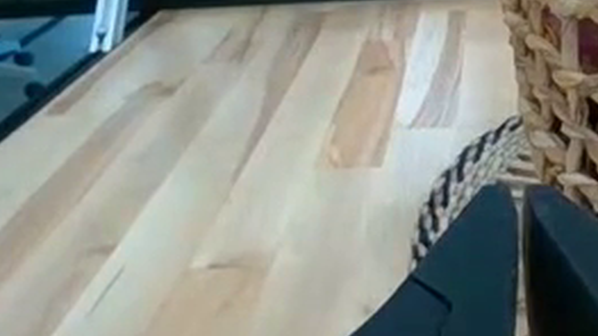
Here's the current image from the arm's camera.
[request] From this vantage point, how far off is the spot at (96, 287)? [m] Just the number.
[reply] 0.399
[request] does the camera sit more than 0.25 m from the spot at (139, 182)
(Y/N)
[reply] Y
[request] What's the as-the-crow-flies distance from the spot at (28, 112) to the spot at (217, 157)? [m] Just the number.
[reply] 0.187
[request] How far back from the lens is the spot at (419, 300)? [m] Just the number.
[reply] 0.070
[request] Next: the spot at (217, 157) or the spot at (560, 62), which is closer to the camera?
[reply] spot at (560, 62)
